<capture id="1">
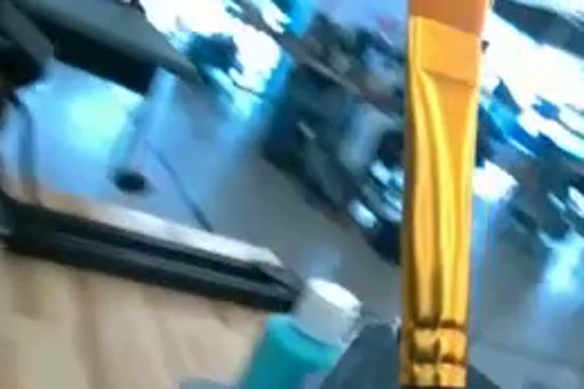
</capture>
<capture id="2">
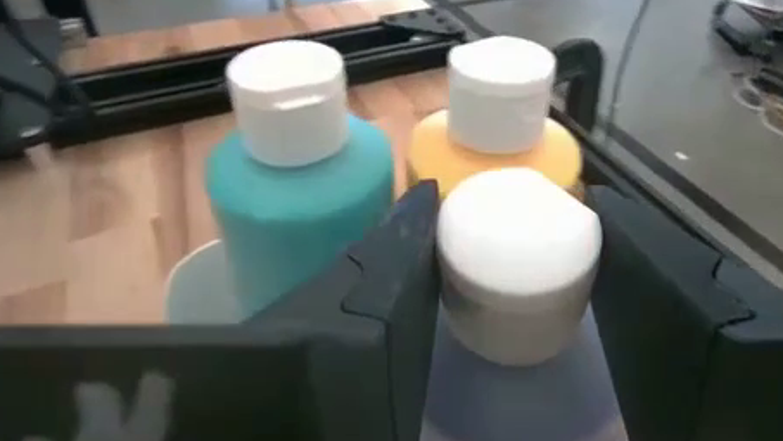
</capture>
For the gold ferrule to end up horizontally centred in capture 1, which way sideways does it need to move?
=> left
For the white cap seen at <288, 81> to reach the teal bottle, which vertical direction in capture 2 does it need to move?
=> down
